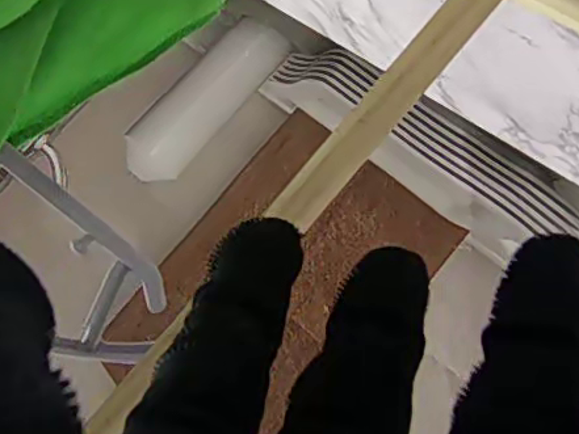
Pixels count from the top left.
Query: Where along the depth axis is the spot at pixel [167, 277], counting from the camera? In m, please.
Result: 0.538 m.
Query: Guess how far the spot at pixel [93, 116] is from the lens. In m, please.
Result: 0.597 m.
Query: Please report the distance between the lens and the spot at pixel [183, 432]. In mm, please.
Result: 112 mm.
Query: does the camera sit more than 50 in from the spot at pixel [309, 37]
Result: No.
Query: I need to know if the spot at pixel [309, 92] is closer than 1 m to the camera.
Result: Yes.
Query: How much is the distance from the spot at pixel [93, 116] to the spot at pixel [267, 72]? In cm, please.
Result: 15.2 cm.
